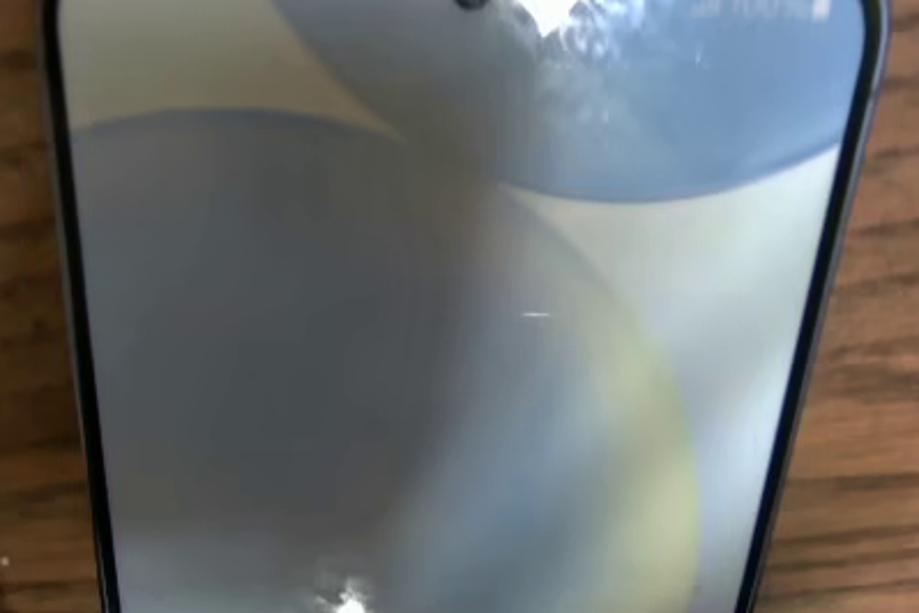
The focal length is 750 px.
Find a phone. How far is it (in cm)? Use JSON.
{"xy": [450, 215], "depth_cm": 7.1}
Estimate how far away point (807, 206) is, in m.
0.07
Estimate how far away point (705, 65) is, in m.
0.07
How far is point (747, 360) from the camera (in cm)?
7.9
